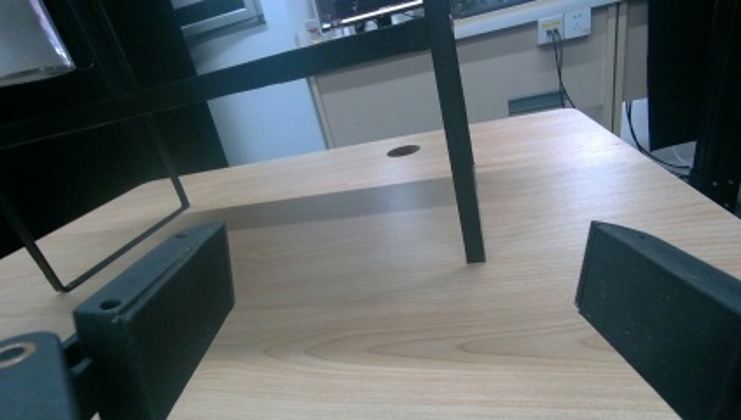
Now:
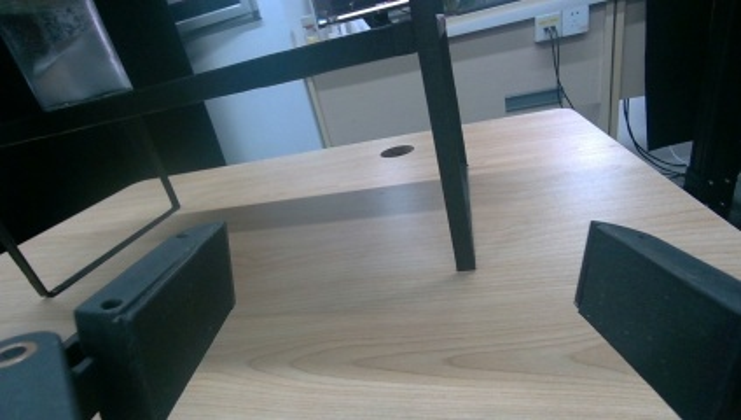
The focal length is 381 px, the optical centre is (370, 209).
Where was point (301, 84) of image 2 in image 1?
[305, 87]
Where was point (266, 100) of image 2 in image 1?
[270, 103]
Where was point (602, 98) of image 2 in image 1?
[604, 100]
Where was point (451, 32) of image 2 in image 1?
[457, 34]
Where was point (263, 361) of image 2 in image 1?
[279, 349]
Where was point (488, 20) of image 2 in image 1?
[491, 23]
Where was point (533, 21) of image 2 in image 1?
[536, 25]
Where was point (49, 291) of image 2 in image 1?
[65, 286]
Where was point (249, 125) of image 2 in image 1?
[253, 127]
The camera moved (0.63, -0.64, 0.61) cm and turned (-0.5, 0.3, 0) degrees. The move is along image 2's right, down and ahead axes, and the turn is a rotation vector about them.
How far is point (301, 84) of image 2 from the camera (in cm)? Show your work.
Match in image 1: (305, 87)
Lens distortion: small
Without the rotation = (305, 87) rotated by (0.5, -0.3, 0) degrees = (303, 83)
Shift in x = 303 - 301 = 2 px, too small to triangulate
Estimated depth: about 167.3 cm
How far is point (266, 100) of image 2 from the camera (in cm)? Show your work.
Match in image 1: (270, 103)
Lens distortion: small
Without the rotation = (270, 103) rotated by (0.5, -0.3, 0) degrees = (268, 99)
Shift in x = 268 - 266 = 2 px, too small to triangulate
Estimated depth: about 172.2 cm
